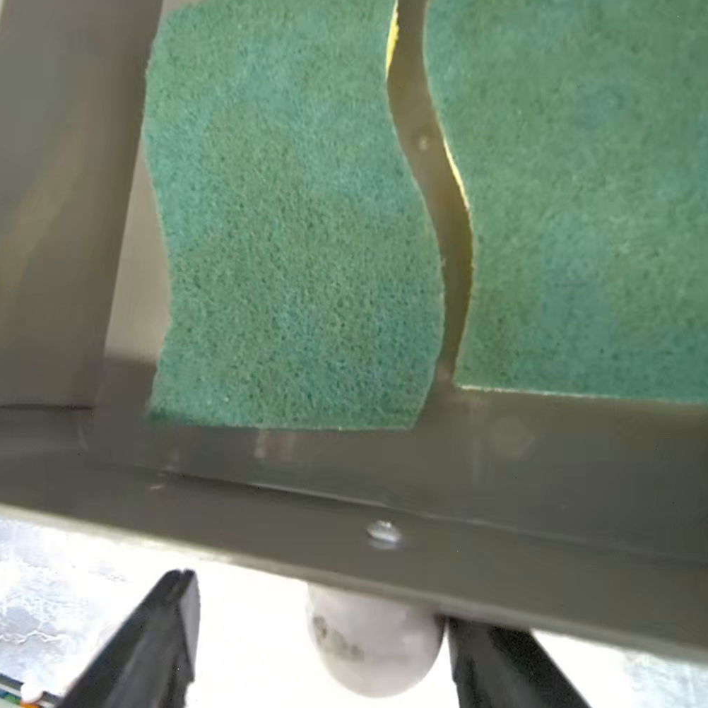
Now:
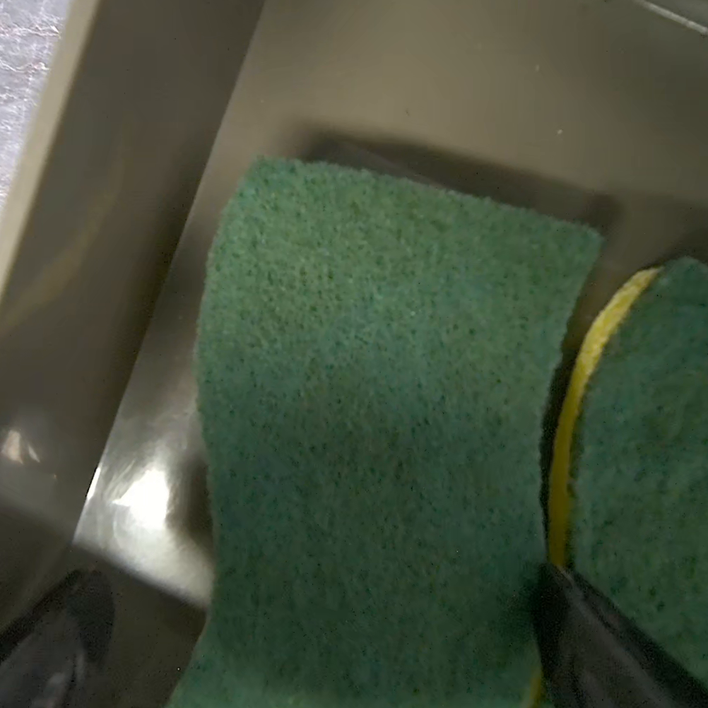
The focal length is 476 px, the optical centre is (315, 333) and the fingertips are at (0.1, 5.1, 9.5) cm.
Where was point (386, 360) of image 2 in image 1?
[261, 84]
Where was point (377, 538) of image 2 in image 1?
[276, 207]
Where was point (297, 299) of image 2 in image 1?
[200, 73]
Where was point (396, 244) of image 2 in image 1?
[257, 17]
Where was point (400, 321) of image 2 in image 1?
[267, 58]
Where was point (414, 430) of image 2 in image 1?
[288, 122]
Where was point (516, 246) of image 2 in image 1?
out of view
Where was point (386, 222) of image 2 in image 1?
[249, 8]
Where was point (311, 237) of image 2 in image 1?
[205, 34]
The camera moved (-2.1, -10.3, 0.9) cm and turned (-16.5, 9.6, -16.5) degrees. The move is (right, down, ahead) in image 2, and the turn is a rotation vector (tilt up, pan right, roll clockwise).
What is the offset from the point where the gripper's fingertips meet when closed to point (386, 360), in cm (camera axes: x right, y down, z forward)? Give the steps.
In image 1: (261, 84)
Lens distortion: small
With the camera's turn undone = (261, 84) rotated by (16.5, -9.6, 16.5) degrees = (273, -157)
Parallax in y = -157 - 360 = -517 px
Pixels from centre = -157 - 333 = -490 px
Depth = (focal length × move down - pixels from centre × move ahead) / parallax = (476 × (-10.3) - (-490) × 0.9) / (-517) = (-4902.8 - (-441)) / (-517) = -4461.8 / (-517) = 8.6 cm
Right of the camera = (x - centre x) × depth / focal length = (386 - 315) × 8.6 / 476 = 1.3 cm
Down from the camera = (y - centre y) × depth / focal length = (360 - 333) × 8.6 / 476 = 0.5 cm
From the fingertips = (right, down, depth) - fingertips = (1.3, 0.5, 8.6) - (0.1, 5.1, 9.5) = (1.2, -4.6, -0.9) cm
Between the fingers? no
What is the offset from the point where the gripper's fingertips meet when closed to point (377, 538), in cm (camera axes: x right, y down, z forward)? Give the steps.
In image 1: (276, 207)
Lens distortion: small
With the camera's turn undone = (276, 207) rotated by (16.5, -9.6, 16.5) degrees = (249, 20)
Parallax in y = 20 - 538 = -518 px
Pixels from centre = 20 - 333 = -313 px
Depth = (focal length × move down - pixels from centre × move ahead) / parallax = (476 × (-10.3) - (-313) × 0.9) / (-518) = (-4902.8 - (-281.7)) / (-518) = -4621.1 / (-518) = 8.9 cm
Right of the camera ≈ 1.1 cm
Down from the camera ≈ 3.6 cm
From the fingertips = (right, down, depth) - fingertips = (1.1, 3.6, 8.9) - (0.1, 5.1, 9.5) = (1.0, -1.5, -0.6) cm
Between the fingers? maybe
